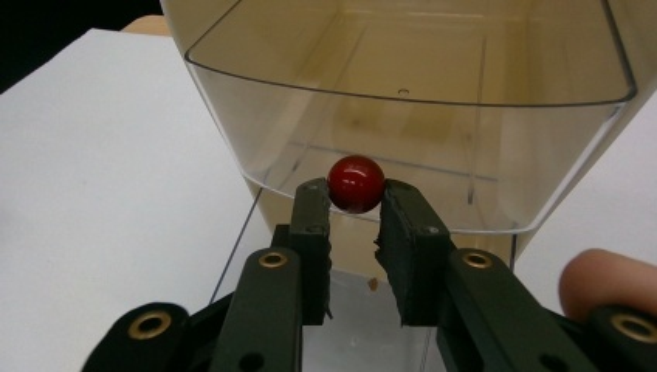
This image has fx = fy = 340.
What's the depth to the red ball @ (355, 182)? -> 101 mm from the camera.
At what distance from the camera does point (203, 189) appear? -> Somewhere near 294 mm.
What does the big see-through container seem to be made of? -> It seems to be made of clear plastic.
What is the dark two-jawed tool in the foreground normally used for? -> It is normally used for gripping and picking up objects.
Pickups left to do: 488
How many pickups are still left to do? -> There are 488 pickups left to do.
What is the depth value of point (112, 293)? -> 244 mm, roughly.
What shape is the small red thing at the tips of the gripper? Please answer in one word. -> Sphere
